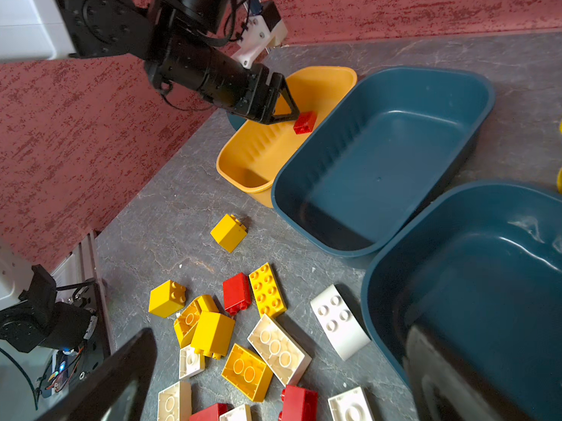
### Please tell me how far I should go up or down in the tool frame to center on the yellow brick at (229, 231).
down by 129 millimetres

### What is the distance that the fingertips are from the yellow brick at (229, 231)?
299 millimetres

